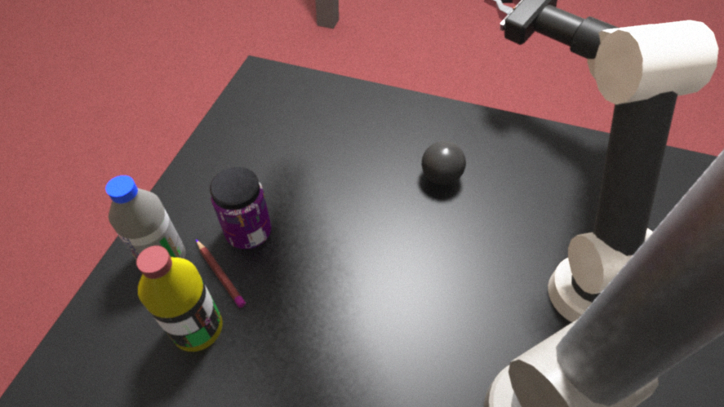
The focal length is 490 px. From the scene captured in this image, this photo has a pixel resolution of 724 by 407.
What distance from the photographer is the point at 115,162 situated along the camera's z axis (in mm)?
1806

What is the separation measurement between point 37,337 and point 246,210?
3.880ft

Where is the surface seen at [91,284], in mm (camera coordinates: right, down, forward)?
(-358, 107, 647)

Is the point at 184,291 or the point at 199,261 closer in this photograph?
the point at 184,291

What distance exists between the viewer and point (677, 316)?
0.276m

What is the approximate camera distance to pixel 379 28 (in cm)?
233.2

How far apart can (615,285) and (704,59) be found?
257mm

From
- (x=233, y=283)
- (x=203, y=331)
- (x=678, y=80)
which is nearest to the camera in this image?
(x=678, y=80)

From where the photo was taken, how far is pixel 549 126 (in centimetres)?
83.9

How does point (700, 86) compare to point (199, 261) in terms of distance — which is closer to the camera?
point (700, 86)

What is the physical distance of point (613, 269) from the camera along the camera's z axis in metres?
0.532

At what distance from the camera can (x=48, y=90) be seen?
2.035 meters

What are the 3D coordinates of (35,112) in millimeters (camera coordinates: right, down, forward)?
(-1308, -363, 1954)

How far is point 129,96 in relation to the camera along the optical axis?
202.0 centimetres

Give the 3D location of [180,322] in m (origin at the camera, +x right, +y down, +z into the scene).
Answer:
(-0.196, 0.129, 0.528)

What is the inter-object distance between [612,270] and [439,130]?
15.03 inches

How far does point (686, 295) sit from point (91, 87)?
2.279 meters

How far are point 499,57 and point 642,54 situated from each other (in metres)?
1.908

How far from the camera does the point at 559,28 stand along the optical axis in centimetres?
70.8

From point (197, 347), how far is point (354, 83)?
533 mm

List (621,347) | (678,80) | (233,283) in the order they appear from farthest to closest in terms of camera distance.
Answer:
1. (233,283)
2. (678,80)
3. (621,347)

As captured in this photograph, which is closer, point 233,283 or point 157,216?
point 157,216

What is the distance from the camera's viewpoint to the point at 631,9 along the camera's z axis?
246.9 cm
